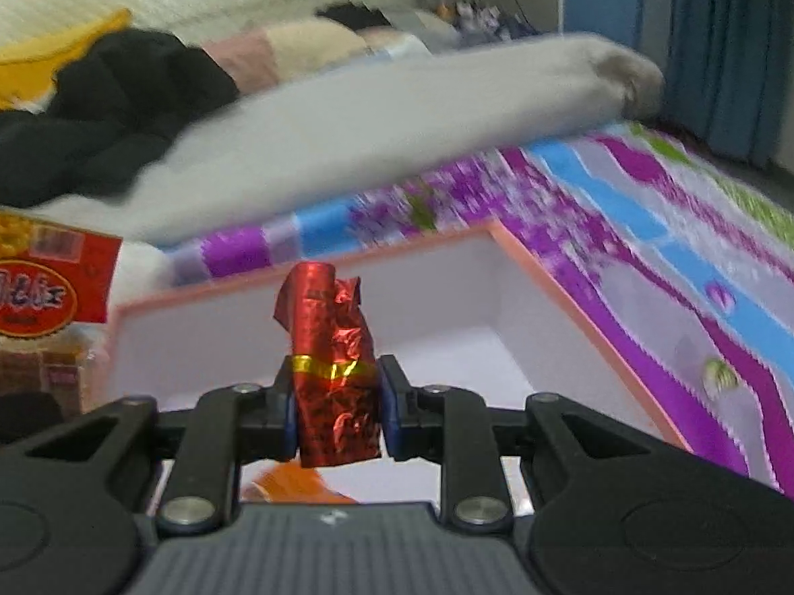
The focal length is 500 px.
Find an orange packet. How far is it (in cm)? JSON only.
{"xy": [294, 487], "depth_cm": 32.2}
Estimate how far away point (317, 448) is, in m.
0.110
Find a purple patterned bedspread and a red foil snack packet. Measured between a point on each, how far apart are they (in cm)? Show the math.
Purple patterned bedspread: at (698, 248), depth ≈ 50.8 cm
Red foil snack packet: at (331, 369), depth ≈ 11.6 cm
Offset across the image ≈ 45.5 cm
Depth offset = 50.8 - 11.6 = 39.2 cm
Total distance = sqrt(offset across the image^2 + depth offset^2) = sqrt(45.5^2 + 39.2^2) = 60.1 cm
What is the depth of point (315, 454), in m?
0.110
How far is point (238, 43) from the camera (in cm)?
112.7
